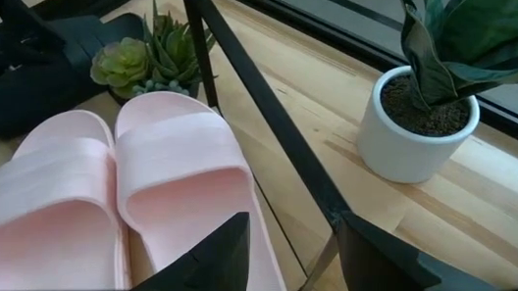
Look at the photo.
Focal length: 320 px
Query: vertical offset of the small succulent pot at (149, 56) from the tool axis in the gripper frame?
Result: The gripper should go 5 cm up.
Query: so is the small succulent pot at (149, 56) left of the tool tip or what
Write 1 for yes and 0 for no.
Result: 1
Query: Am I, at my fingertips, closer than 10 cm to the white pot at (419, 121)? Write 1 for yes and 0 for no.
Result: 0
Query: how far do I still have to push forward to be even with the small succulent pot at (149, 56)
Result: 24 cm ahead.
